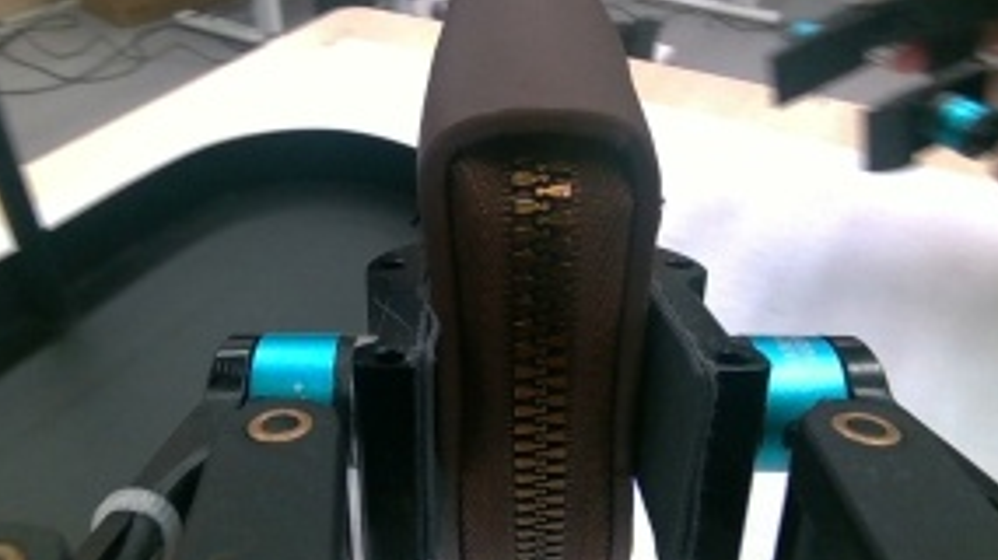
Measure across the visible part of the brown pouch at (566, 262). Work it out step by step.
True size ≈ 2.4 cm
Endpoints: (428, 262), (649, 262)
Size in the image = 649 - 428 = 221 px
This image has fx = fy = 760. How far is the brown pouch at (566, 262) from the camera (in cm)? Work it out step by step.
Distance = focal length × true size / size in the image = 760 × 2.4 / 221 = 8.3 cm
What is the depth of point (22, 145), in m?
1.728
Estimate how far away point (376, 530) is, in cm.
8.6
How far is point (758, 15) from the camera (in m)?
2.427
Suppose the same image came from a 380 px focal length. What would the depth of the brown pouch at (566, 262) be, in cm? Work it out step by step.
Distance = focal length × true size / size in the image = 380 × 2.4 / 221 = 4.1 cm
